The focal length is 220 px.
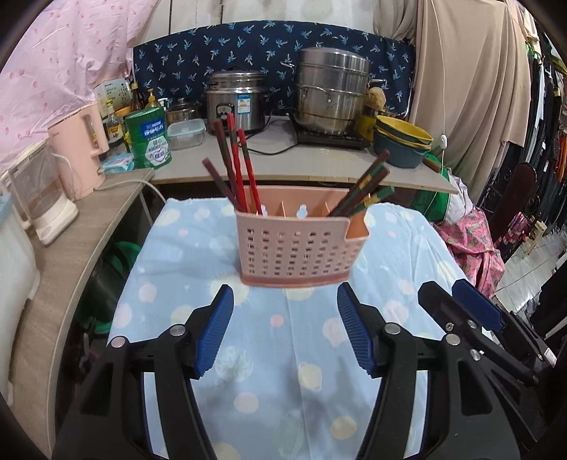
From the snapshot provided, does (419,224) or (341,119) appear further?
(341,119)

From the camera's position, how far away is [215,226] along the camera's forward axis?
1.393 feet

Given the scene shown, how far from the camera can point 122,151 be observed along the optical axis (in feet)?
1.996

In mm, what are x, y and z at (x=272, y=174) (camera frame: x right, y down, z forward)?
(-30, -147, 567)

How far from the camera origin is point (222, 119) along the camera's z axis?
0.709m

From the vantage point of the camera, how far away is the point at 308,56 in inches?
21.92

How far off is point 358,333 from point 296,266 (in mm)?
228

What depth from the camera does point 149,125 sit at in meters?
0.477

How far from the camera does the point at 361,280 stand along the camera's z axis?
1.173ft

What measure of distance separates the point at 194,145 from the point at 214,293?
1.951 ft

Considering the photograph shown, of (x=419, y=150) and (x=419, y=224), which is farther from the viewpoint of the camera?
(x=419, y=150)

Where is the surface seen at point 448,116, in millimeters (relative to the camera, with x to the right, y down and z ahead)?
(888, -609, 806)

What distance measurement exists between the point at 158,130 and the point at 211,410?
26.17 inches

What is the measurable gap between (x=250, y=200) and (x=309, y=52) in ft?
2.043

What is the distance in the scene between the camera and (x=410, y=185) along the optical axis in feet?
2.023

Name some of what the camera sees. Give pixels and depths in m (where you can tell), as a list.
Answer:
- steel steamer pot (331, 92): 0.599 m
- side shelf (60, 248)
- green tin (149, 138): 0.499 m
- pink kettle (83, 149)
- blue spotted cloth (291, 354): 0.258 m
- pink perforated utensil basket (296, 248): 0.283 m

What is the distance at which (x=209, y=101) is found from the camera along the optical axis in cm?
68.7

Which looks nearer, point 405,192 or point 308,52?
point 308,52
